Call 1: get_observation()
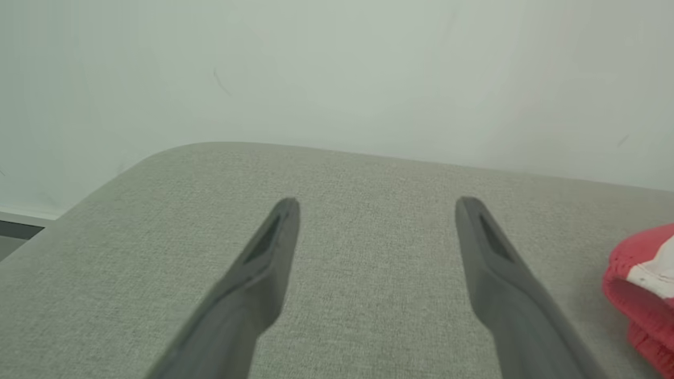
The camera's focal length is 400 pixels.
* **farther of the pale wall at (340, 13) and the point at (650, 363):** The pale wall at (340, 13).
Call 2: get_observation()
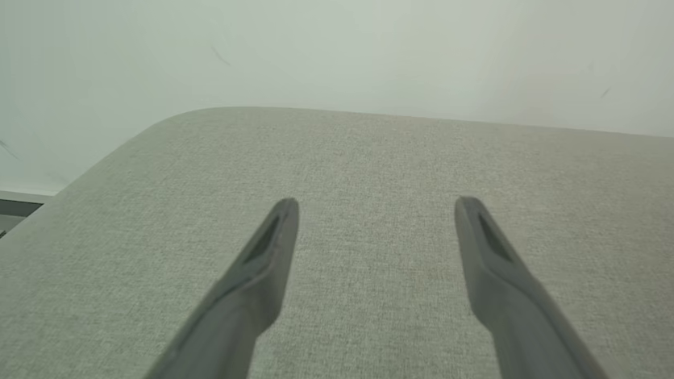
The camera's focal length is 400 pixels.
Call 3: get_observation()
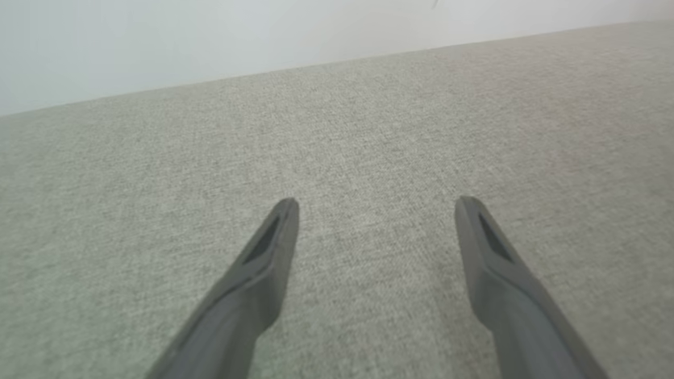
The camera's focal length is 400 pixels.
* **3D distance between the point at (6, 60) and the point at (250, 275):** 17.1 in.
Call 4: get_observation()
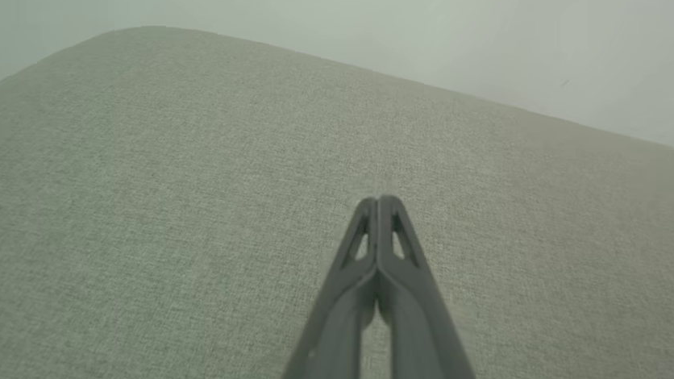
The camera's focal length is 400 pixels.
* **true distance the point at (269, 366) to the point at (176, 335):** 1.7 in.
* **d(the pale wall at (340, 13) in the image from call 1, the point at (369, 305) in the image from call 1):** 16.1 in.
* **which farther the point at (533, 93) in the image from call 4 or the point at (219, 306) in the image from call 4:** The point at (533, 93) in the image from call 4.
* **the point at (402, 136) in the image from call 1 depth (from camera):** 22.4 in.
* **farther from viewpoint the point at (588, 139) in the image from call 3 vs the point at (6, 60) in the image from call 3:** The point at (6, 60) in the image from call 3.
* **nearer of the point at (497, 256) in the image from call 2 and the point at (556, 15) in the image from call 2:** The point at (497, 256) in the image from call 2.
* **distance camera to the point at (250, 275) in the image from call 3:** 3.1 in.
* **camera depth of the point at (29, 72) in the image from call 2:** 27.1 in.
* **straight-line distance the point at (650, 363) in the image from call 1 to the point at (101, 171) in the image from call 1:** 30.7 in.
